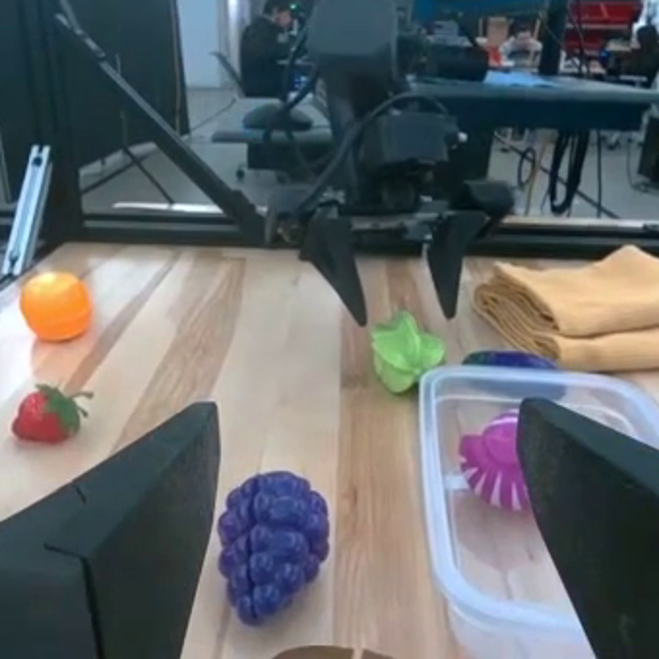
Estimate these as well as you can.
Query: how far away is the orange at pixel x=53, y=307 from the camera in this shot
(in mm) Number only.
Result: 485
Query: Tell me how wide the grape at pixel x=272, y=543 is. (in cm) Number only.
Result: 4.5
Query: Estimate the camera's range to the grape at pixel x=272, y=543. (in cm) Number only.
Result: 25.7
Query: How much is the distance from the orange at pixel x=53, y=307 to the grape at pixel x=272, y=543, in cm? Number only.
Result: 30.8
